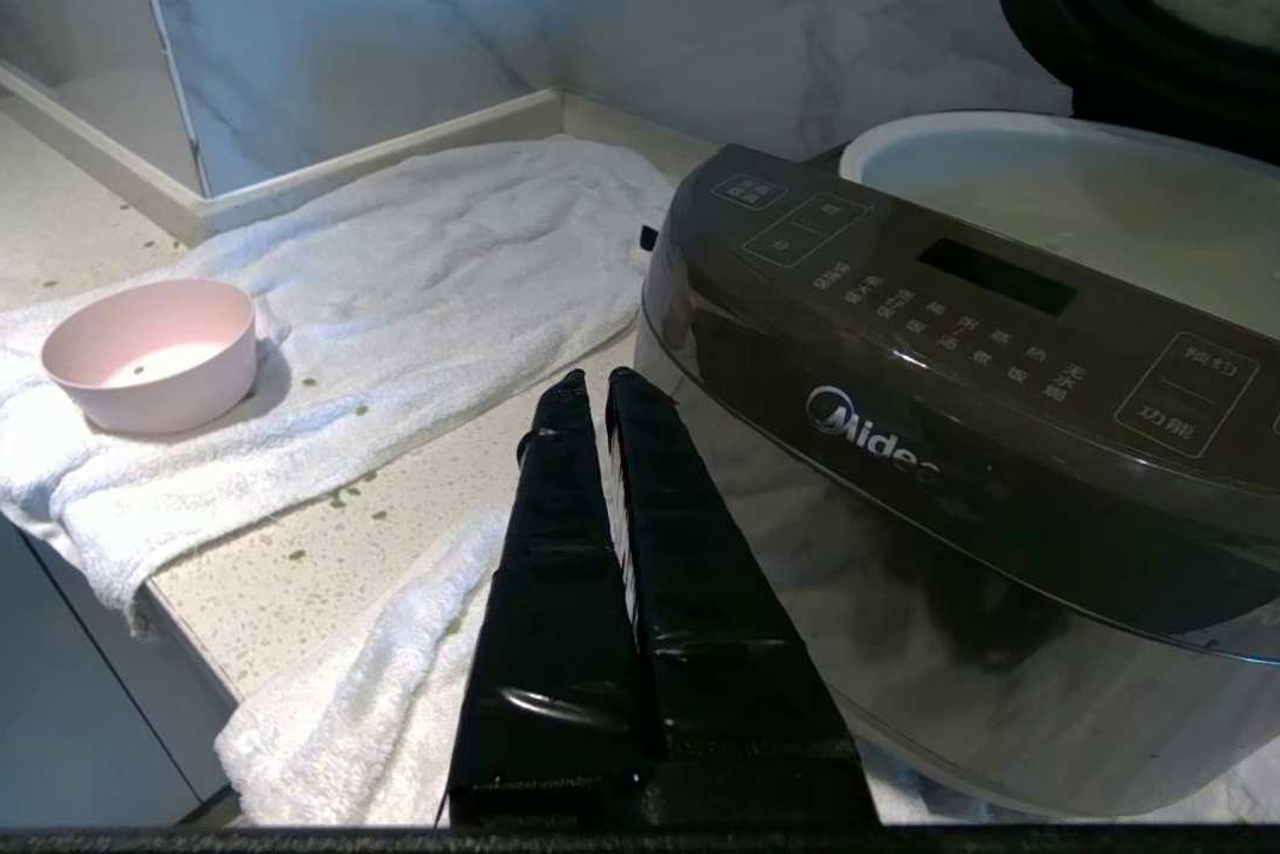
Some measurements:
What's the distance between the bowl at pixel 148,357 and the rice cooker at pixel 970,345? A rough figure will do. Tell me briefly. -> Best guess: 47 cm.
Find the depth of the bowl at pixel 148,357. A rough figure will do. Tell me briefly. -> That's 49 cm.
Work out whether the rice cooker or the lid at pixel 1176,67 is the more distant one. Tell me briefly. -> The lid, it's more distant.
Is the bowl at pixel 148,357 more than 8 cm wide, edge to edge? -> Yes
